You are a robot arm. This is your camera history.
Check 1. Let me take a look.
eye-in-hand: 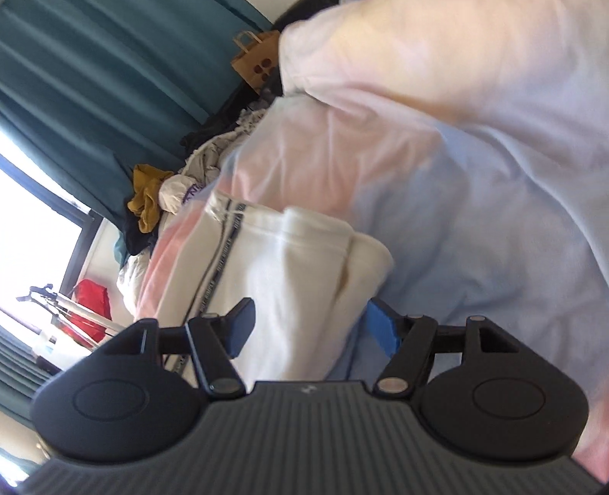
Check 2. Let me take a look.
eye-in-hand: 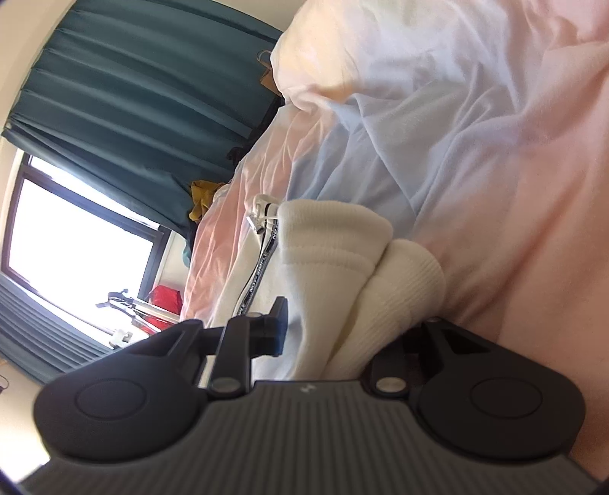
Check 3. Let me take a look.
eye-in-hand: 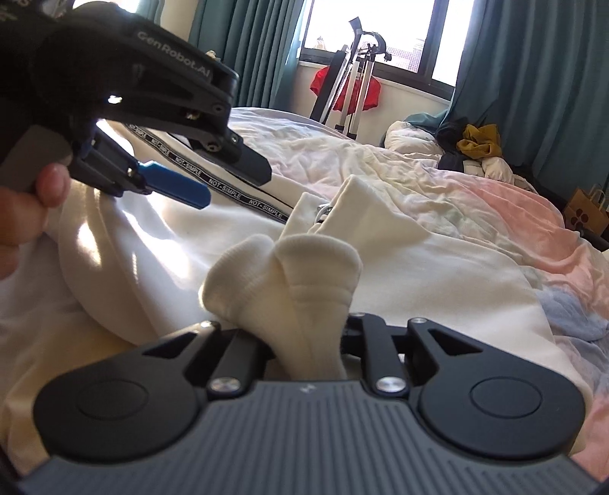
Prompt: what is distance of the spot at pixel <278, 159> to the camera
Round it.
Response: 45cm.

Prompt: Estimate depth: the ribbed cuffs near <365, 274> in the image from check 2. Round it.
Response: 9cm.

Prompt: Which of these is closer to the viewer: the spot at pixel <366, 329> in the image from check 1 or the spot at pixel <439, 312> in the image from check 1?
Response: The spot at pixel <439, 312> in the image from check 1.

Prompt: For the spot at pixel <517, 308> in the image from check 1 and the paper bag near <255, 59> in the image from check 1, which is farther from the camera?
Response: The paper bag near <255, 59> in the image from check 1.

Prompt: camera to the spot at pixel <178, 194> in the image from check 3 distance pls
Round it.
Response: 18cm.

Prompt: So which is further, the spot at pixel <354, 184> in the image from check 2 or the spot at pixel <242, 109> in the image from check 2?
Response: The spot at pixel <242, 109> in the image from check 2.

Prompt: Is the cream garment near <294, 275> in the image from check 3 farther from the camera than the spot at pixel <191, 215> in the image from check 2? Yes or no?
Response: No.

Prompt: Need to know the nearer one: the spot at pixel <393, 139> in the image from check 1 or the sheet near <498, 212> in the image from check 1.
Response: The sheet near <498, 212> in the image from check 1.

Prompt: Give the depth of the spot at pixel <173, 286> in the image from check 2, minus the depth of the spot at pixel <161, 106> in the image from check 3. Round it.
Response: 148cm.

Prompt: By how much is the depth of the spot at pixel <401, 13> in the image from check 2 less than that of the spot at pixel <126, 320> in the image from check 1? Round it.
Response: 109cm.

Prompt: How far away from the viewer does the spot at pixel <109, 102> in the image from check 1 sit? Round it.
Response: 102cm.

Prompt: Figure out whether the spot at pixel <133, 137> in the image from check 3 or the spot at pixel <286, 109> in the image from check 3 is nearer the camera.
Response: The spot at pixel <133, 137> in the image from check 3.

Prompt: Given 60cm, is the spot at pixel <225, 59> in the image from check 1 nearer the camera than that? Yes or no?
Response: No.

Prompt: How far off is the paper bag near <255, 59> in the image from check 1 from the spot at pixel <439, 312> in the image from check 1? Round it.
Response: 135cm.

